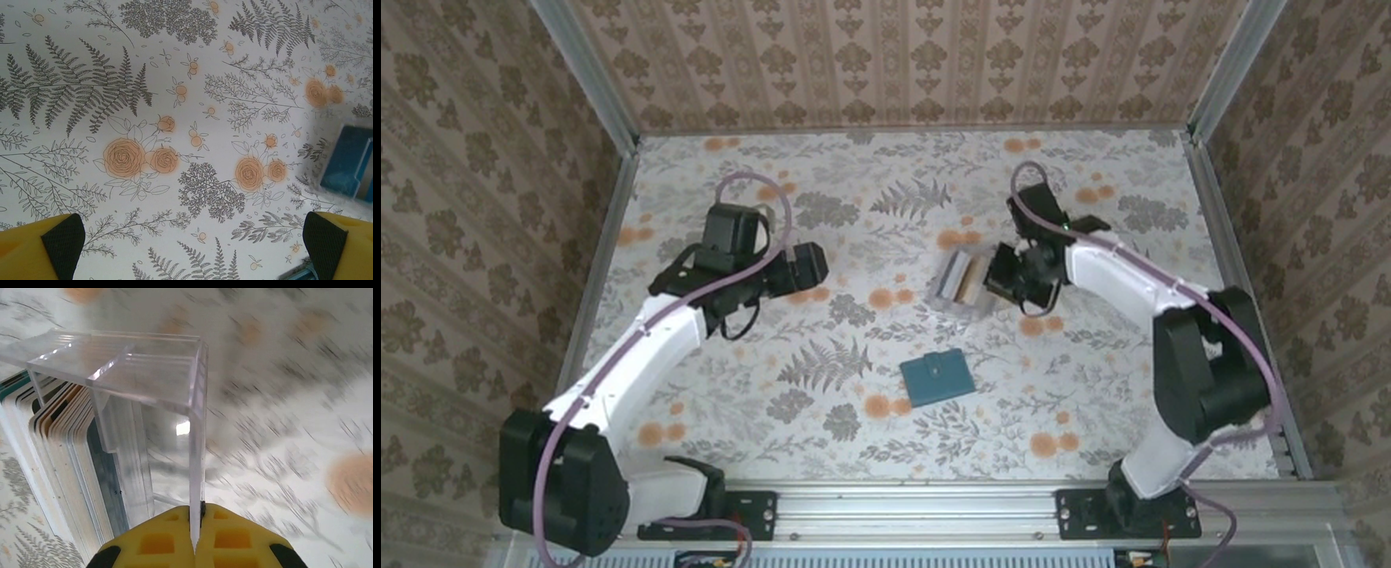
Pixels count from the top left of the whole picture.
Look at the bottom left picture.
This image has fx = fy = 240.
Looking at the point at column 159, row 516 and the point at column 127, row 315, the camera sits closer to the point at column 159, row 516.
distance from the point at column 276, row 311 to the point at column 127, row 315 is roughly 91 mm
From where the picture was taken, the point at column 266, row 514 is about 154 mm away.
